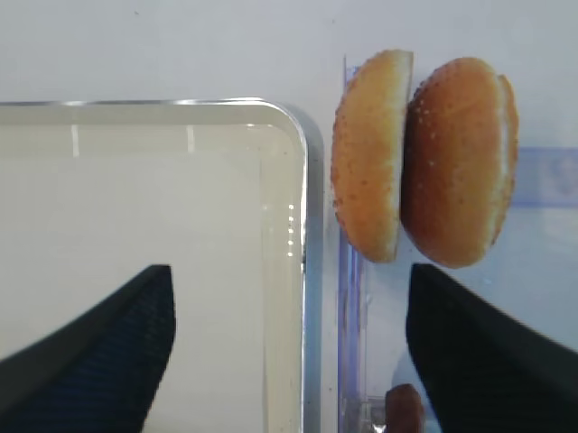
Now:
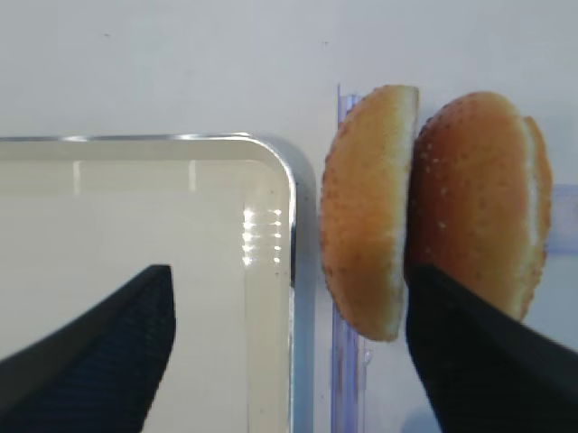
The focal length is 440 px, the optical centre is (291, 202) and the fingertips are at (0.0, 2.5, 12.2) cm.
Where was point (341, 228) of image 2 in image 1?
[350, 161]
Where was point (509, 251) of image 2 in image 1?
[485, 179]
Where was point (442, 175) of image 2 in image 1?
[432, 123]
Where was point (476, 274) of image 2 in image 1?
[457, 200]
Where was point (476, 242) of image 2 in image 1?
[458, 173]
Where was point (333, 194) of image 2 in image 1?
[343, 135]
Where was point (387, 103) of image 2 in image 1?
[387, 61]
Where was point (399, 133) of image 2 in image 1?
[397, 84]
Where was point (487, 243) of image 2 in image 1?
[467, 173]
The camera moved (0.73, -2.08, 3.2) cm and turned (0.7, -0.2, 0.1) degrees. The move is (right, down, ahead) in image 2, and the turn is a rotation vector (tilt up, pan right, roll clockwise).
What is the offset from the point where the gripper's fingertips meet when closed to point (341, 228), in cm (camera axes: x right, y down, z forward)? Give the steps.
Same point in image 1: (350, 161)
Lens distortion: small
With the camera's turn undone = (350, 161) rotated by (-0.7, 0.2, -0.1) degrees = (351, 166)
Parallax in y = 166 - 228 = -62 px
Pixels from centre = 166 - 202 = -36 px
Depth = (focal length · move down - pixels from centre · move ahead) / parallax = (440 · (-2.08) - (-36) · 3.2) / (-62) = (-915.2 - (-115.2)) / (-62) = -800 / (-62) = 12.9 cm
Right of the camera = (x - centre x) · depth / focal length = (341 - 291) · 12.9 / 440 = 1.5 cm
Down from the camera = (y - centre y) · depth / focal length = (228 - 202) · 12.9 / 440 = 0.8 cm
From the fingertips = (right, down, depth) - fingertips = (1.5, 0.8, 12.9) - (0.0, 2.5, 12.2) = (1.5, -1.7, 0.7) cm
Would closing now pinch that exact spot? maybe
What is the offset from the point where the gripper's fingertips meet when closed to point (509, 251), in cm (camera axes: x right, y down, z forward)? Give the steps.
Same point in image 1: (485, 179)
Lens distortion: small
With the camera's turn undone = (485, 179) rotated by (-0.7, 0.2, -0.1) degrees = (487, 184)
Parallax in y = 184 - 251 = -67 px
Pixels from centre = 184 - 202 = -18 px
Depth = (focal length · move down - pixels from centre · move ahead) / parallax = (440 · (-2.08) - (-18) · 3.2) / (-67) = (-915.2 - (-57.6)) / (-67) = -857.6 / (-67) = 12.8 cm
Right of the camera = (x - centre x) · depth / focal length = (509 - 291) · 12.8 / 440 = 6.3 cm
Down from the camera = (y - centre y) · depth / focal length = (251 - 202) · 12.8 / 440 = 1.4 cm
From the fingertips = (right, down, depth) - fingertips = (6.3, 1.4, 12.8) - (0.0, 2.5, 12.2) = (6.3, -1.1, 0.6) cm
Would closing now pinch that exact spot? no
